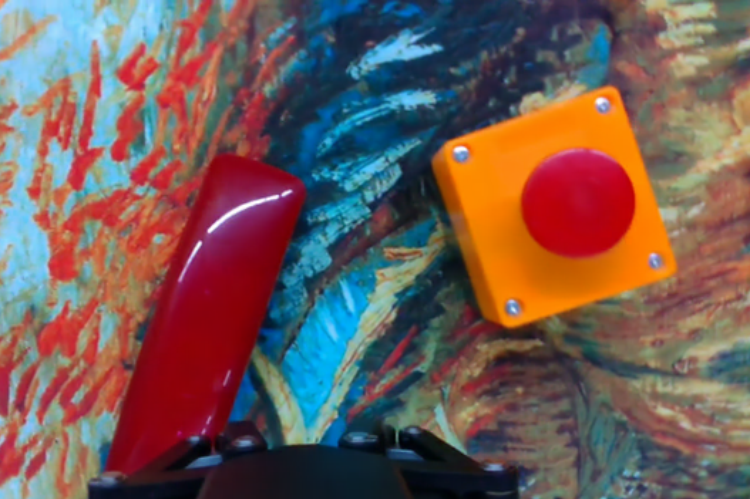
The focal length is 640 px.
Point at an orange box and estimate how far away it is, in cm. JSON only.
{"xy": [534, 283], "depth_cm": 25.6}
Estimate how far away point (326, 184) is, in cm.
32.3
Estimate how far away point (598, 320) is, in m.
0.318
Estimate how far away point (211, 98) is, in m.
0.325
